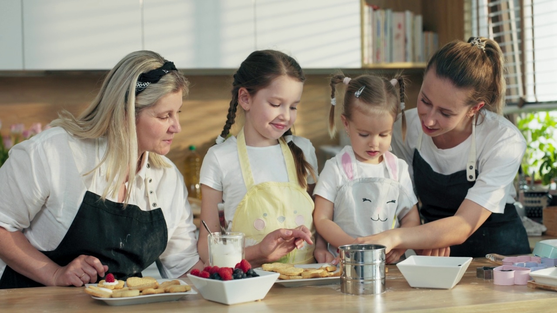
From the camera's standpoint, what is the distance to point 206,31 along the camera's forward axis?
294 cm

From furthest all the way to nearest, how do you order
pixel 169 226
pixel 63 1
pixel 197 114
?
pixel 197 114, pixel 63 1, pixel 169 226

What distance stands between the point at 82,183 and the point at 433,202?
3.59ft

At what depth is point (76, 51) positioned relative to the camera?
284 centimetres

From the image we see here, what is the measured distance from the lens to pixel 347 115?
5.97 feet

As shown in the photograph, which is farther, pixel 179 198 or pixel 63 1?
pixel 63 1

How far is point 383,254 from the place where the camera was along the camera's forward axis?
128cm

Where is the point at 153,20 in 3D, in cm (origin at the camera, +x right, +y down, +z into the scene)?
(-61, -66, 288)

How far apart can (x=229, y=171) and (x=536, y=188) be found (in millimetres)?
1501

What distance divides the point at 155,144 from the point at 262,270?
1.70 feet

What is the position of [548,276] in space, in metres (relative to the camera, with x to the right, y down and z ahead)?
(0.58, 0.26, 1.27)

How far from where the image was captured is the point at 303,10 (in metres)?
3.03

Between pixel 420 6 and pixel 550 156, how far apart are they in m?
1.29

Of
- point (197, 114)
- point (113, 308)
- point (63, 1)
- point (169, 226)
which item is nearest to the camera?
point (113, 308)

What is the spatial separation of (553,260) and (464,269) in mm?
267

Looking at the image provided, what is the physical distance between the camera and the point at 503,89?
187 cm

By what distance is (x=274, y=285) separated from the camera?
4.57 ft

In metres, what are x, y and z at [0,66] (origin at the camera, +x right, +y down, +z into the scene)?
(-1.29, -0.42, 2.76)

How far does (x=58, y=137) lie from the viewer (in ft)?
5.19

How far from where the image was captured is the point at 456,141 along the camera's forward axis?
1.91 m

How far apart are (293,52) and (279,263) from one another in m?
1.72

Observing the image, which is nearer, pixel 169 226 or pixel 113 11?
pixel 169 226

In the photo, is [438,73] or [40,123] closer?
[438,73]
